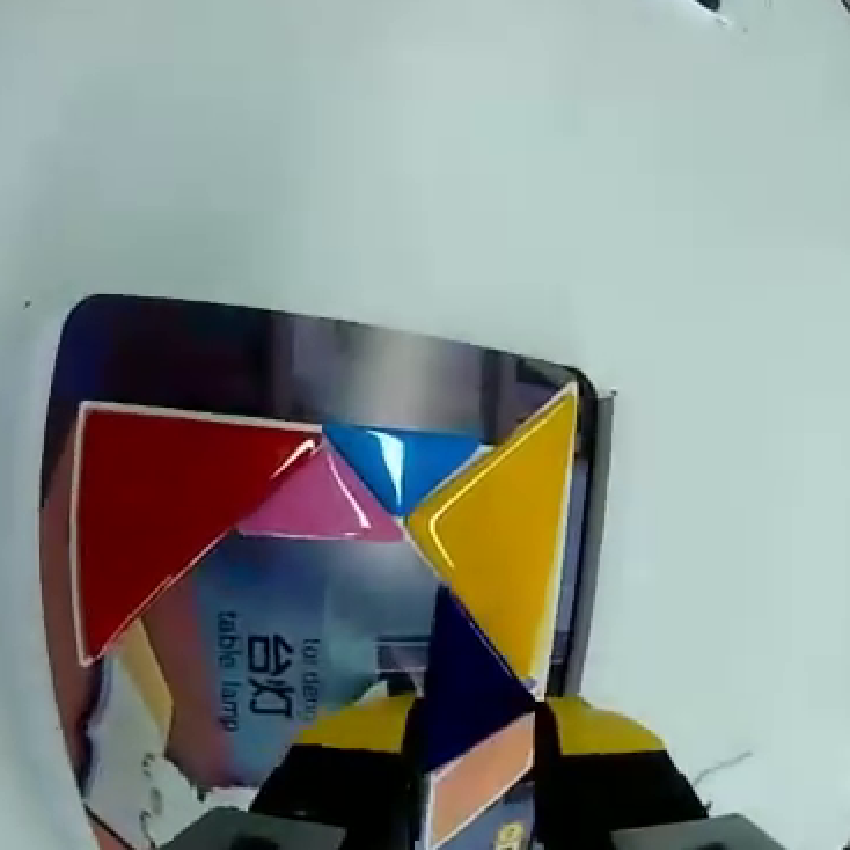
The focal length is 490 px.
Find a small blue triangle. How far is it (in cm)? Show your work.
Location: (401, 464)
Edges: (394, 515), (402, 432)
Span in pixels = √((402 - 394)² + (515 - 432)²) = 83 px
True span ≈ 2.0 cm
Depth = focal length × true span / span in pixels = 490 × 2.0 / 83 = 11.8 cm
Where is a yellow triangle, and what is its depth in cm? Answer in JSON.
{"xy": [487, 529], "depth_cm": 12.9}
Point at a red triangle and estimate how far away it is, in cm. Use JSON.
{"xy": [163, 480], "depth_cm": 9.6}
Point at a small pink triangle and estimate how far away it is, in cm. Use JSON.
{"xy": [323, 503], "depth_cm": 11.2}
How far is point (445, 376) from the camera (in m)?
0.124
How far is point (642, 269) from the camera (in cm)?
16.9
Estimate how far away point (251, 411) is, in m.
0.105
